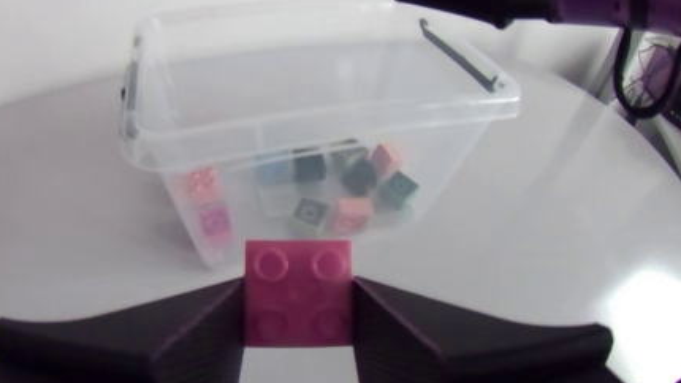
How far off is pixel (144,152) from whoever took this picture? Reply in plain English.
Pixel (144,152) sits 16 centimeters from the camera.
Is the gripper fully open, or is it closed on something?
Closed on a block
How far does the pink brick near (301,268) sit from pixel (151,32)? Reply in plain English.
From pixel (151,32) to the pink brick near (301,268) it is 26 centimeters.
Camera distance of pixel (376,379)? Reply in plain English.
From where the picture was taken, pixel (376,379) is about 8 centimeters away.
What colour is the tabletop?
White or pale grey
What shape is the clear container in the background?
It is a rectangular, open-topped box with sides that taper toward the bottom.
I'd like the distance from the camera to pixel (377,238). Reply in plain English.
The camera sees pixel (377,238) at a depth of 36 centimeters.
